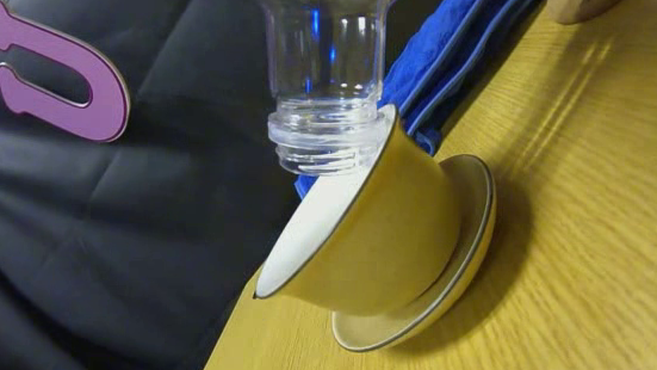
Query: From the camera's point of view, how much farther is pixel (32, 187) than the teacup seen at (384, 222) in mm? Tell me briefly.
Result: By about 456 millimetres.
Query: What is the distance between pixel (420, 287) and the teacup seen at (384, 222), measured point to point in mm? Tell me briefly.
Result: Around 31 millimetres.
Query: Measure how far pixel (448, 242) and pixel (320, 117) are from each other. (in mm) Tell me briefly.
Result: About 60 millimetres apart.
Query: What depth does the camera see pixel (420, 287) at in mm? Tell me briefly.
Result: 116 millimetres or so.
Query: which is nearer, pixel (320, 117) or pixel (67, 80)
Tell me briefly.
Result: Should be pixel (320, 117).
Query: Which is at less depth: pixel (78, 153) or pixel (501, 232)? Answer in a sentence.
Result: Pretty sure it's pixel (501, 232).
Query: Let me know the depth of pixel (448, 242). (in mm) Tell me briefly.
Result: 115 millimetres from the camera.
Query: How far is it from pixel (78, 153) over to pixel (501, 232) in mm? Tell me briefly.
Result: 661 millimetres or so.
